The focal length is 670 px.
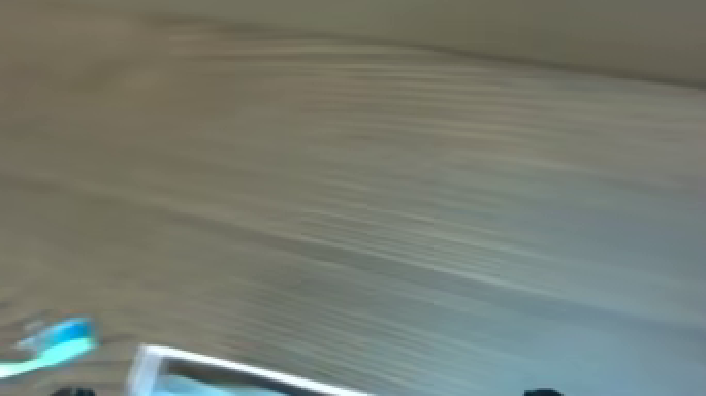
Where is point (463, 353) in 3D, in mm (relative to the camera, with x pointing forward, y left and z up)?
(397, -63, -90)

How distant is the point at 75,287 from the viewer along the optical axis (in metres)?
0.451

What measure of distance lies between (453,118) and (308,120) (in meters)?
0.101

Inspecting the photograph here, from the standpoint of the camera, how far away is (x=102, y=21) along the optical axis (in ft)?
1.813

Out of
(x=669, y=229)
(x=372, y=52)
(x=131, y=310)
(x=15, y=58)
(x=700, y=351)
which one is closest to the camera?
(x=700, y=351)

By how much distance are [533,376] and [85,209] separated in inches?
12.72

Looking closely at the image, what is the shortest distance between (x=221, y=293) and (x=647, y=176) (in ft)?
0.908

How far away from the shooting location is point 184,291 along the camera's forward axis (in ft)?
1.440

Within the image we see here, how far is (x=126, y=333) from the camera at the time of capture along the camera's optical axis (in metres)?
0.432

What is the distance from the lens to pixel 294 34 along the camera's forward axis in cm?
51.3

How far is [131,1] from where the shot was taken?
532mm

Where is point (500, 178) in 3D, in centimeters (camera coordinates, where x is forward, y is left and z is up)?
(44.0, -9.4, 1.3)

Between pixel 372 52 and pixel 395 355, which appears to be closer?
pixel 395 355

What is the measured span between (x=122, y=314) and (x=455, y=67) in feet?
0.940

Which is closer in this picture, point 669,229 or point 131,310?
point 669,229

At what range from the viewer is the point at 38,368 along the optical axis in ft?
1.403

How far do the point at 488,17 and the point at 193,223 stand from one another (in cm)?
24.0

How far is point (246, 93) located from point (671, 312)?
31.4cm

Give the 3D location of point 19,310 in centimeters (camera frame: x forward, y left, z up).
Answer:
(45.0, 23.3, -7.9)

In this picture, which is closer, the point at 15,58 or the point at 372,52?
the point at 372,52

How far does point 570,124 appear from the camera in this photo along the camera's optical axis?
0.449 meters

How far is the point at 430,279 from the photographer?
0.419 m

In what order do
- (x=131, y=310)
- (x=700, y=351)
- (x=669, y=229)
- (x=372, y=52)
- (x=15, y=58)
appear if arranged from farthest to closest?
1. (x=15, y=58)
2. (x=372, y=52)
3. (x=131, y=310)
4. (x=669, y=229)
5. (x=700, y=351)
